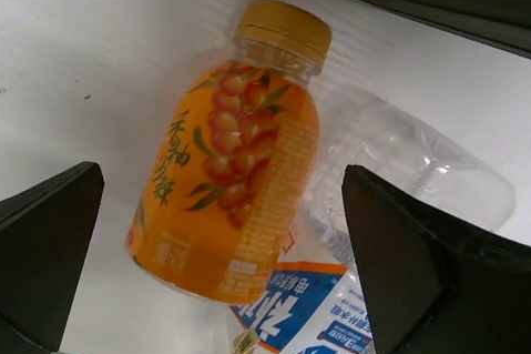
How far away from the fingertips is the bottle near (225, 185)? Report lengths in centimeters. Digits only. 1.0
